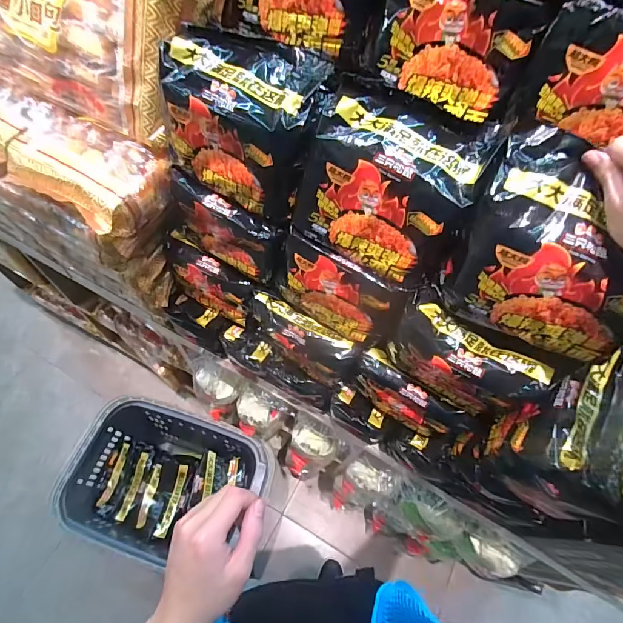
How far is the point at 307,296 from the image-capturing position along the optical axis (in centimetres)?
57.5

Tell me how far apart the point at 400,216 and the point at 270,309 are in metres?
0.282

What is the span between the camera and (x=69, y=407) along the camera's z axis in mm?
1443

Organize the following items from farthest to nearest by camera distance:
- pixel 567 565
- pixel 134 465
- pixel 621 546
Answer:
1. pixel 134 465
2. pixel 567 565
3. pixel 621 546

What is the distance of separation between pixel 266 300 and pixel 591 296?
0.436m

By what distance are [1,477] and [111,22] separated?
1556 mm

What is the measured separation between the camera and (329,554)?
127.8cm

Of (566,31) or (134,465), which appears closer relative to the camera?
(566,31)

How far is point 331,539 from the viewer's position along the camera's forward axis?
1300 millimetres

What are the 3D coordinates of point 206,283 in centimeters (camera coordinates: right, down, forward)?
(-19.0, -5.0, 67.6)

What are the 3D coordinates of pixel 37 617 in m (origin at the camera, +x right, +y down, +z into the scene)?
(-0.934, 1.041, 1.265)

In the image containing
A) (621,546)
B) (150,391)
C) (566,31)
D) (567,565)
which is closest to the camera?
(566,31)

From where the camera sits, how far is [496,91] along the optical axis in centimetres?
43.6

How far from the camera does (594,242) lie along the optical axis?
0.356m

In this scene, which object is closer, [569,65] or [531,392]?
[569,65]

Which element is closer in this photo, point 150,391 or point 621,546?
point 621,546

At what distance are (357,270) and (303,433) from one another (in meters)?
0.574

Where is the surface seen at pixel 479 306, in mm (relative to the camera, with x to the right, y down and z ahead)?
(196, -5, 435)

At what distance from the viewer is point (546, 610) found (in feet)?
4.099

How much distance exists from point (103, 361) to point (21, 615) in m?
0.865

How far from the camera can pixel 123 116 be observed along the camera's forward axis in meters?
0.527

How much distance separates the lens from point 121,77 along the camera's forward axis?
50.0 centimetres

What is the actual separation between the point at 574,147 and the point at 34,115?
71.7 cm
